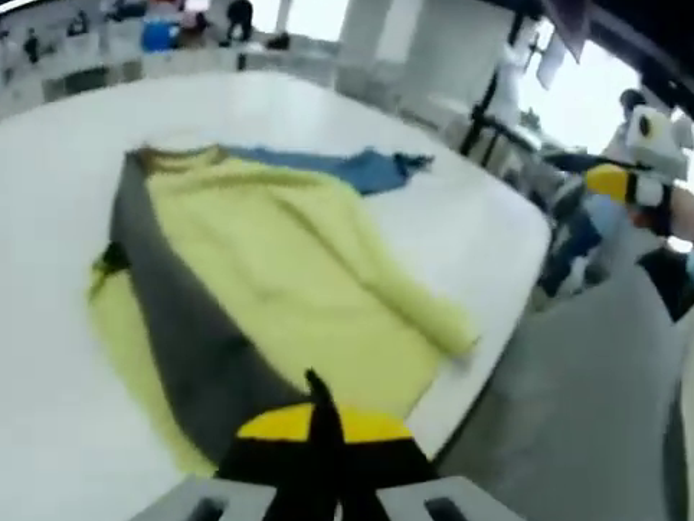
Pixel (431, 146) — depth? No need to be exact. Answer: Looking through the camera, pixel (431, 146) is about 76 centimetres away.
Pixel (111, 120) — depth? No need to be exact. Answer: Looking through the camera, pixel (111, 120) is about 45 centimetres away.
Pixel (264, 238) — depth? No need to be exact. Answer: Looking through the camera, pixel (264, 238) is about 29 centimetres away.
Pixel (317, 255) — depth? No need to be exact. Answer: Looking through the camera, pixel (317, 255) is about 29 centimetres away.
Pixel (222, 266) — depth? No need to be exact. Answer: Looking through the camera, pixel (222, 266) is about 25 centimetres away.
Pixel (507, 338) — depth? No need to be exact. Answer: Looking through the camera, pixel (507, 338) is about 28 centimetres away.
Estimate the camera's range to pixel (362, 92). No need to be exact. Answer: Measured from the camera, pixel (362, 92) is 312 centimetres away.
